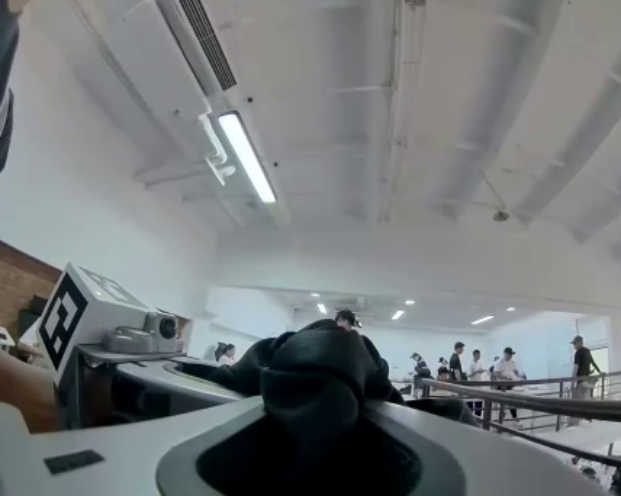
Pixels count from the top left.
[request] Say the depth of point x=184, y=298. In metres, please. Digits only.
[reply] 3.236
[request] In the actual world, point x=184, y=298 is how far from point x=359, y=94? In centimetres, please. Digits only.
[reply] 363.6
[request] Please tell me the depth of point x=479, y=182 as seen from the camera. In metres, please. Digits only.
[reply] 2.558
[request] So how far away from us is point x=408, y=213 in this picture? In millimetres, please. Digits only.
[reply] 3511
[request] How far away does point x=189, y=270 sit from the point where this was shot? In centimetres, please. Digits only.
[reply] 337.3
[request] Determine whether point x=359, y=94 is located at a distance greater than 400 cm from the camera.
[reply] nope
